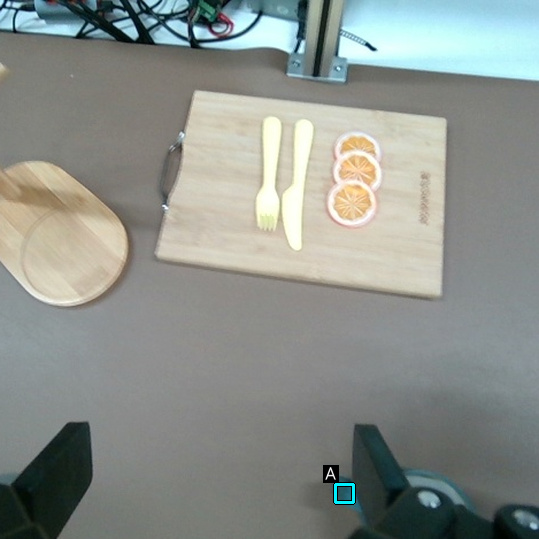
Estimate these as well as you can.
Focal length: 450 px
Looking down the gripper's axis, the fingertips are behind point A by 26.7 centimeters.
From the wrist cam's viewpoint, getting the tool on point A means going down.
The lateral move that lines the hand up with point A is 10.5 centimeters right.
